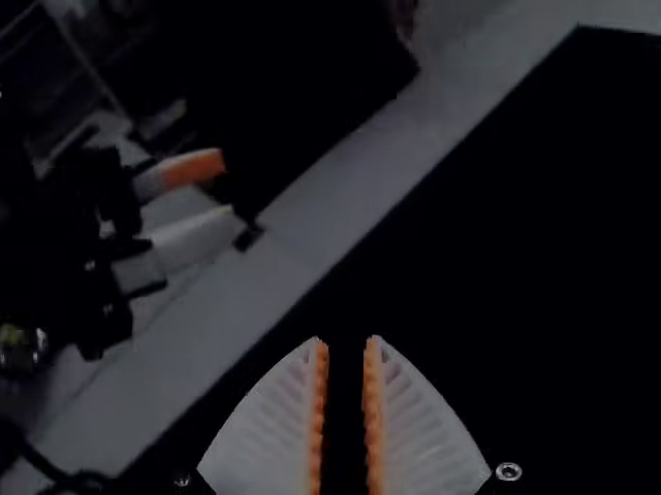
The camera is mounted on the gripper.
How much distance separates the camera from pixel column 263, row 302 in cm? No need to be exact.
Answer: 65
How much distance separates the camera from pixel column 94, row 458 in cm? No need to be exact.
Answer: 59
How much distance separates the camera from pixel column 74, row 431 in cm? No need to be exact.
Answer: 65
